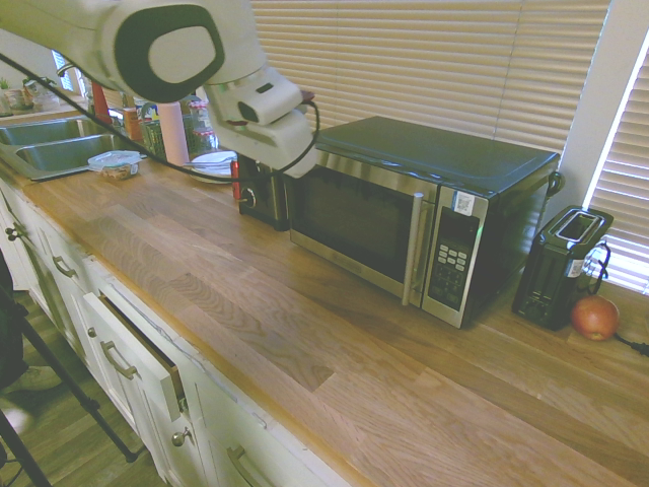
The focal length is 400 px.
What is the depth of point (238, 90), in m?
0.464
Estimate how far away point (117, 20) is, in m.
0.366
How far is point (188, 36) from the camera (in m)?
0.384
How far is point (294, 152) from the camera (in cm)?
47.9
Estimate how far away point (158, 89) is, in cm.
39.3
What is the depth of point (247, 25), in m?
0.437
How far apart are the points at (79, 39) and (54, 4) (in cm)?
3.5
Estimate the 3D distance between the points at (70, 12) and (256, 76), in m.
0.198
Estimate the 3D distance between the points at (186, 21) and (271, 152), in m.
0.176
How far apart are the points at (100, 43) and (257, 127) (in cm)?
17.3
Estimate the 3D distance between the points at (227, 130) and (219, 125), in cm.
2.0
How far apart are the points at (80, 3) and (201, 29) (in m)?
0.148
